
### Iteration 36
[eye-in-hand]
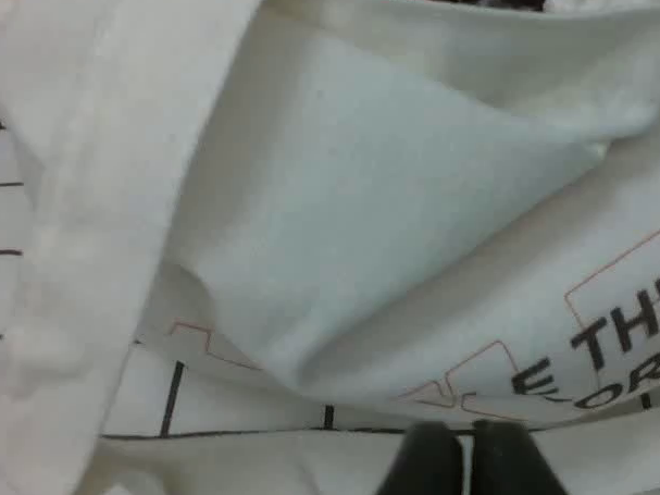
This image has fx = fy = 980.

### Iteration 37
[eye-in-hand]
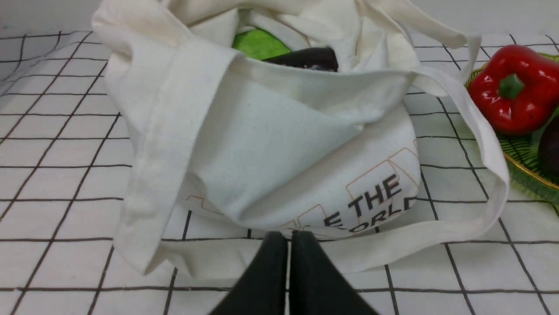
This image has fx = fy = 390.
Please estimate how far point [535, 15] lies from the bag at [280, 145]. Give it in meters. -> 0.518 m
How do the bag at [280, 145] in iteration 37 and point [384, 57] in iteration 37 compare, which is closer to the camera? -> the bag at [280, 145] in iteration 37
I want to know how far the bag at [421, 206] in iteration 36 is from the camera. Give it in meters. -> 0.194 m
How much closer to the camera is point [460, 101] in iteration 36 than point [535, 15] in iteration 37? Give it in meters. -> 0.337 m
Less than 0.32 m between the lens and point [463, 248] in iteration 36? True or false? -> true
